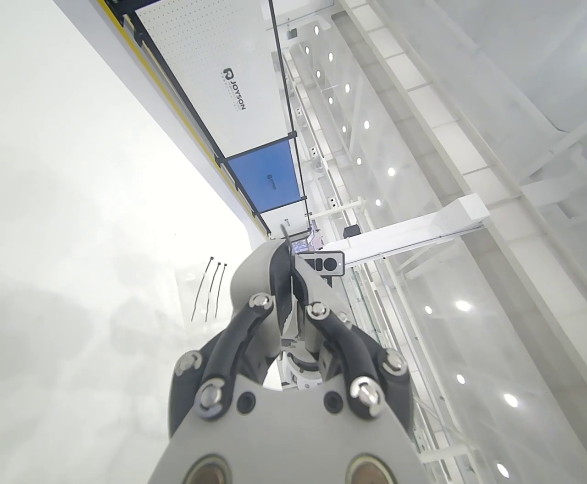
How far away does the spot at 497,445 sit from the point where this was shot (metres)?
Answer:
Around 2.67 m.
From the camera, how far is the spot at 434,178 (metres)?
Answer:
The depth is 3.14 m.
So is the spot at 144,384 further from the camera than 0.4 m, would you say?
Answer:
No.
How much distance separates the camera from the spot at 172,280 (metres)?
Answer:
Estimated at 0.30 m.
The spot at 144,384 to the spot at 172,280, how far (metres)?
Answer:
Roughly 0.13 m in a straight line.
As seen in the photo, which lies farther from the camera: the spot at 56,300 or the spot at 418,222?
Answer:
The spot at 418,222, I'd say.
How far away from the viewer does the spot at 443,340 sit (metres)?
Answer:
3.56 m.
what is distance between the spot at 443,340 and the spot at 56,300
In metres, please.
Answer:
That's roughly 4.65 m.
